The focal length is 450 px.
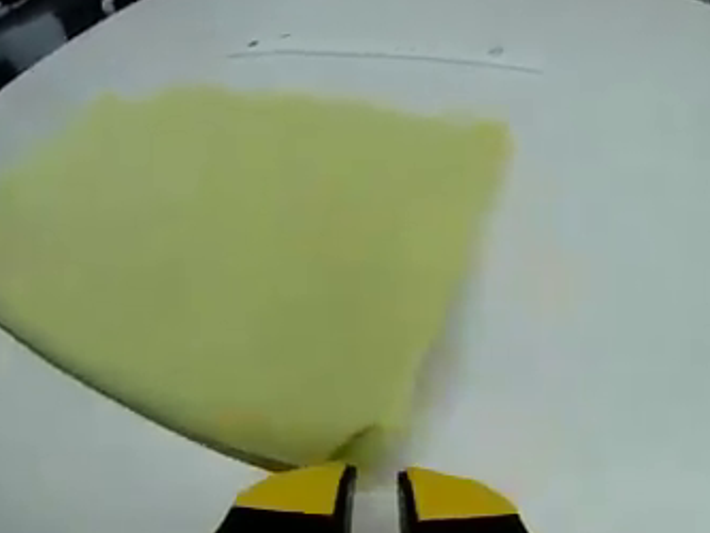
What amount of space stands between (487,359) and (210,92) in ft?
0.937

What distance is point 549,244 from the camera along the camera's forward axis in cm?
18.8

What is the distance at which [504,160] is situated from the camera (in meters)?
0.230

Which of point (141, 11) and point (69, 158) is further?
point (141, 11)

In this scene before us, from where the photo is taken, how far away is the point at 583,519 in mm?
110

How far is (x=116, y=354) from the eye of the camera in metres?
0.168

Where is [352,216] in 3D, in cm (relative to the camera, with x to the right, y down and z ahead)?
(-0.1, -2.3, 20.6)

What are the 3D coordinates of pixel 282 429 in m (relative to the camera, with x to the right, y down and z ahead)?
(-0.024, 0.054, 0.141)

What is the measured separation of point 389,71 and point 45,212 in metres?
0.264

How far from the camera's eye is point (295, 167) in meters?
0.236

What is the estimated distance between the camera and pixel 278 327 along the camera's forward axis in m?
0.168

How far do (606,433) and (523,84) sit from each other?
0.256 meters

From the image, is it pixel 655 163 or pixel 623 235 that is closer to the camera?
pixel 623 235

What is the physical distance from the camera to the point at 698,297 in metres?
0.158

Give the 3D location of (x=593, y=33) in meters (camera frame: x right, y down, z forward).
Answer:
(0.250, -0.246, 0.379)

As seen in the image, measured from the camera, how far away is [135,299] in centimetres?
18.5

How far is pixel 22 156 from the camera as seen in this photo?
316 millimetres

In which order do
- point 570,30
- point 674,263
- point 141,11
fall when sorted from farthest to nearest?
point 141,11 > point 570,30 > point 674,263

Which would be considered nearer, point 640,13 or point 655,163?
point 655,163

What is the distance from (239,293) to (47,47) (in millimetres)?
2171

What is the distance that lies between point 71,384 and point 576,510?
7.79 inches

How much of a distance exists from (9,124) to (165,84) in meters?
0.226

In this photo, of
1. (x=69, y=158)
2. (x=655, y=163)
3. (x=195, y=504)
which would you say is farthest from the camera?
(x=69, y=158)
